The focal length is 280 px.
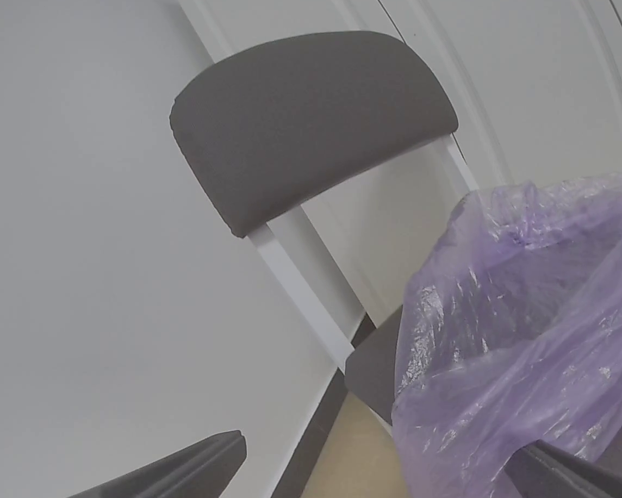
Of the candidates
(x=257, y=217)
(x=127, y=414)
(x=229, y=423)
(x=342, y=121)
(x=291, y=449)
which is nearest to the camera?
(x=257, y=217)

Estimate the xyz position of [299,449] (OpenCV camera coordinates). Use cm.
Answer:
(-5.4, 54.7, 66.2)

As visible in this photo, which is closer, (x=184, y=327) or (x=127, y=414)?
(x=127, y=414)

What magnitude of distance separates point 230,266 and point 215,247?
0.209ft

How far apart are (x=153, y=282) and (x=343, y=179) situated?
0.496 meters

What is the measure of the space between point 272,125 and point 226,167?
0.066 meters

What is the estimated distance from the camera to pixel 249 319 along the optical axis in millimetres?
746

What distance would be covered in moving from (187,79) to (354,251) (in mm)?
741

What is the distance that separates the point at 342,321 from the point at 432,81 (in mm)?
711

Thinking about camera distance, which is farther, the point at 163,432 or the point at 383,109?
the point at 163,432

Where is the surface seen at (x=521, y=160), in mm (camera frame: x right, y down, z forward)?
(388, -188, 441)

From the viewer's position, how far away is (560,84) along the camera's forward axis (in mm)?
351

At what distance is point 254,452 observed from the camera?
1.925 ft

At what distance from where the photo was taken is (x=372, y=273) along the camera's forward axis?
71.4 cm

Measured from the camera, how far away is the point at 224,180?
10.93 inches

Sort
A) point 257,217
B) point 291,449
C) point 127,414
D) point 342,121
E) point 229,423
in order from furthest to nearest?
point 291,449 > point 229,423 > point 127,414 > point 342,121 > point 257,217

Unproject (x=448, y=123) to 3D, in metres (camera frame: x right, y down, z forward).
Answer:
(0.202, -0.202, 0.391)

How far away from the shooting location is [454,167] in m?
0.418

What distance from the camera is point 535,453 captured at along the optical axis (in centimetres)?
4.9

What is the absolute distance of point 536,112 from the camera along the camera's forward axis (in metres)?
0.394

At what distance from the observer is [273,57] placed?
1.030 ft

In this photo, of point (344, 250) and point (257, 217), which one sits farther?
point (344, 250)

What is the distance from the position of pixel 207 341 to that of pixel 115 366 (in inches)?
8.50
